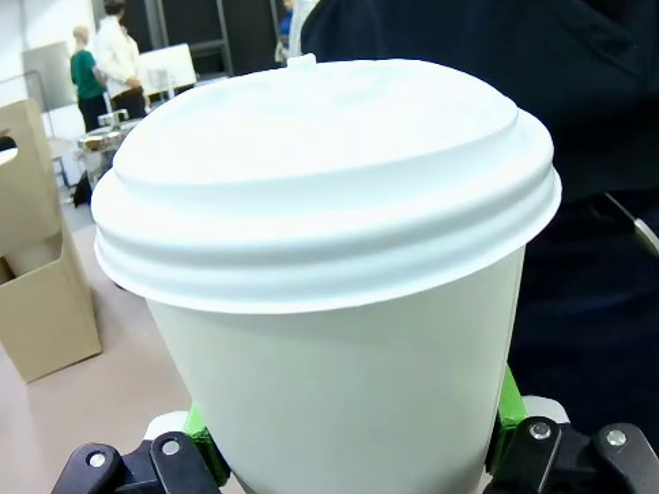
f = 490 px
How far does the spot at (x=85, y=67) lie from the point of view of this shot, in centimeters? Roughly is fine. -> Roughly 391 cm.
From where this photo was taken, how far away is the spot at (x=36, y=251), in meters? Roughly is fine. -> It's roughly 0.44 m from the lens.
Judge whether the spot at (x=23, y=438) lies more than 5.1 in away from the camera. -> Yes.
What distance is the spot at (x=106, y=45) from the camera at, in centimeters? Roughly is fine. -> About 360 cm from the camera.
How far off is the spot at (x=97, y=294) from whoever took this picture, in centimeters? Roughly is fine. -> 52 cm, roughly.
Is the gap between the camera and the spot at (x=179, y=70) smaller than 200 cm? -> No.
